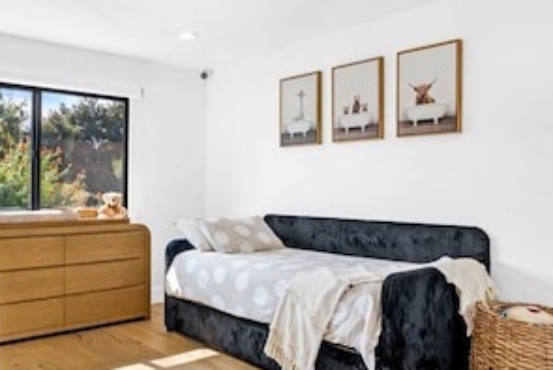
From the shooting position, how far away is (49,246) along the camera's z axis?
3744mm

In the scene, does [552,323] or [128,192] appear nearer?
[552,323]

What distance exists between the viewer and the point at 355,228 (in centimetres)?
394

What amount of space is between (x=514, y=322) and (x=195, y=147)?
3.46 m

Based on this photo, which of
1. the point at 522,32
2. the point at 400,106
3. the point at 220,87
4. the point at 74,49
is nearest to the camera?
the point at 522,32

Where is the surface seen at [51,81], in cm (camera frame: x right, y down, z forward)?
(-186, -84, 425)

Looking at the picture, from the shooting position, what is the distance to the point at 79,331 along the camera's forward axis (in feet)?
12.6

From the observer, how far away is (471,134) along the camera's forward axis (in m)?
3.36

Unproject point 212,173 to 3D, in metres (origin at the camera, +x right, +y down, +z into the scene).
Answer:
(-0.66, -0.11, 5.29)

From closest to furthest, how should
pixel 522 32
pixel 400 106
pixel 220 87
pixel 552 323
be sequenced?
pixel 552 323, pixel 522 32, pixel 400 106, pixel 220 87

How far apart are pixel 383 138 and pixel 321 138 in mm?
573

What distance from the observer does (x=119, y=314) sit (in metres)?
4.09

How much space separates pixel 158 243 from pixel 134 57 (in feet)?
5.70

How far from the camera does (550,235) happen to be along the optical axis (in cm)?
300

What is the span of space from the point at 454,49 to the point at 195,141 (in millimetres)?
2704

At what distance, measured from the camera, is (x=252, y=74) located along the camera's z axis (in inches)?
192

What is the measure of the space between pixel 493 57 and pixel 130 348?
9.63 feet

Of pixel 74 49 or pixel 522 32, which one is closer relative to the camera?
pixel 522 32

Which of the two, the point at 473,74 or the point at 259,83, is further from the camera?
the point at 259,83

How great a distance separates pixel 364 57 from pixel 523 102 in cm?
121

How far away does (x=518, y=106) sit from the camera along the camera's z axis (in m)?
3.15

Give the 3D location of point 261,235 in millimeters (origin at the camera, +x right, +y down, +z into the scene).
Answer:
(-133, 403, 4169)

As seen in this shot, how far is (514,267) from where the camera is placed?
10.3 ft
